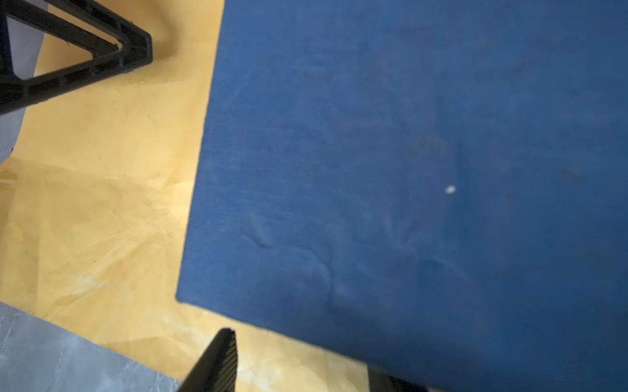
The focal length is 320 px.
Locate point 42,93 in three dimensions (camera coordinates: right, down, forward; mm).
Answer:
(-120, -42, 133)

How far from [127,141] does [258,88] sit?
0.139 meters

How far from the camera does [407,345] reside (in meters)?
0.074

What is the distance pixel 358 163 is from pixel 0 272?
0.219m

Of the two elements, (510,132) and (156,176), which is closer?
(510,132)

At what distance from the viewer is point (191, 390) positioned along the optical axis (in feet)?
0.241

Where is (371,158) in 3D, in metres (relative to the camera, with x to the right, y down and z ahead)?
(0.014, -0.009, 0.079)

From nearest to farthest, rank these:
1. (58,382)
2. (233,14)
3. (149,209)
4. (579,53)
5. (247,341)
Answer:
(579,53) < (233,14) < (247,341) < (149,209) < (58,382)

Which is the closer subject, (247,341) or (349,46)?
(349,46)

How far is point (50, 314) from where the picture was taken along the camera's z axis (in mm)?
169

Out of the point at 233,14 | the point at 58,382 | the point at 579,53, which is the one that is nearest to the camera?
the point at 579,53

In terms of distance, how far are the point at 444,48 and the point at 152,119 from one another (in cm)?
17.1

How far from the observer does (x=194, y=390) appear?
0.074m

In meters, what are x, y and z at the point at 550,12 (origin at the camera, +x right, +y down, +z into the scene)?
(0.051, -0.037, 0.068)

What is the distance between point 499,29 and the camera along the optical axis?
7.1cm

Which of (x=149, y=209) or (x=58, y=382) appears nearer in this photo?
(x=149, y=209)

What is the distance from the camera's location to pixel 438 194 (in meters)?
0.074

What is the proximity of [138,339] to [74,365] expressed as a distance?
0.275 ft

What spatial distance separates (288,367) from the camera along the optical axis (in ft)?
0.479

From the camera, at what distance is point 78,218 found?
189 mm

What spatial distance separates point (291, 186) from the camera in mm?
86

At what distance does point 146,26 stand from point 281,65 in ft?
0.507

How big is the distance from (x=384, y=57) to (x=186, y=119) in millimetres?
134
